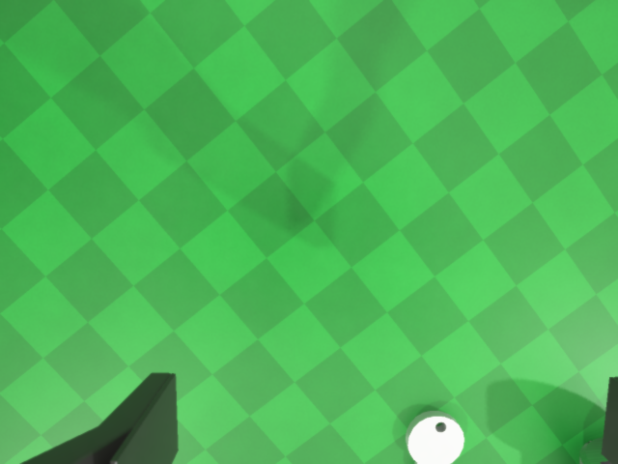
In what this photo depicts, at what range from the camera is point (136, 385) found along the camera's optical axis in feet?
0.476

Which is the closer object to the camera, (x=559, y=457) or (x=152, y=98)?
(x=152, y=98)

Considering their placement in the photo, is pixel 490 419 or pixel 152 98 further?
pixel 490 419

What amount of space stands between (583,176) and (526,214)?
2.2 centimetres

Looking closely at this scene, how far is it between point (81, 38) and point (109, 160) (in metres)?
0.037

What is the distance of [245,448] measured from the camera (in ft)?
0.492

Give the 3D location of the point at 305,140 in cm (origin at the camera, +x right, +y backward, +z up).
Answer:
(-0.1, -13.5, 2.9)

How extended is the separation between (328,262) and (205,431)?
0.073 metres

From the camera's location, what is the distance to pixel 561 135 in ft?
0.450

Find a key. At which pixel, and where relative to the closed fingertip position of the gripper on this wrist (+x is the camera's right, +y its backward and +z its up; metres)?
(435,438), offset (0.024, -0.048, -0.029)

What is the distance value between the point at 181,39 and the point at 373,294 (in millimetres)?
100

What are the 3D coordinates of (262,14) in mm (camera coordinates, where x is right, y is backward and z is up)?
(-14, -129, 65)

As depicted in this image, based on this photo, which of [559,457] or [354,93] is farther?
[559,457]

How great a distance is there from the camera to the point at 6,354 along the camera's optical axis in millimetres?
142

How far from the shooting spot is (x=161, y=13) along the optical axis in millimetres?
128

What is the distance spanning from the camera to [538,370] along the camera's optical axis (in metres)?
0.149

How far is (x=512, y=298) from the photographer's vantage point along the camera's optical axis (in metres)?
0.145

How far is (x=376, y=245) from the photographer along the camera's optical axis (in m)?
0.141
